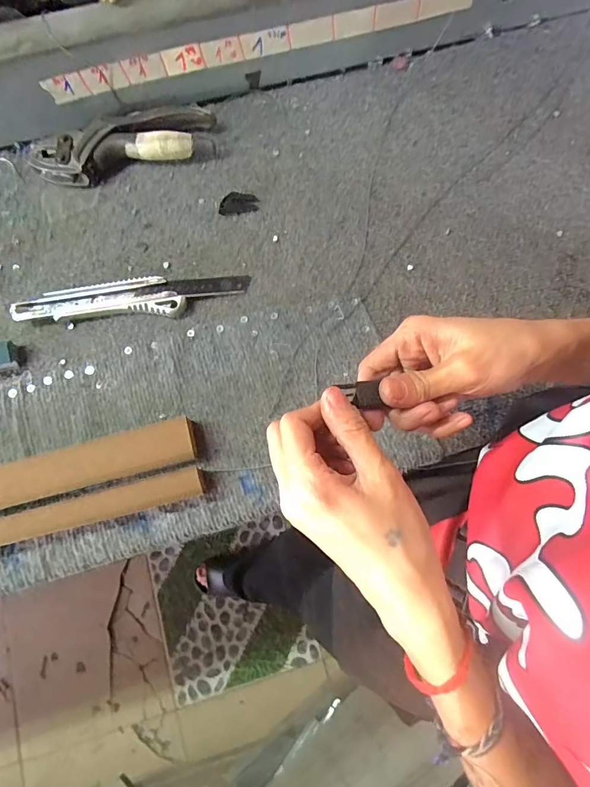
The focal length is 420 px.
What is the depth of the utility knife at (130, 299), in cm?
37.4
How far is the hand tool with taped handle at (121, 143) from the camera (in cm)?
39.9
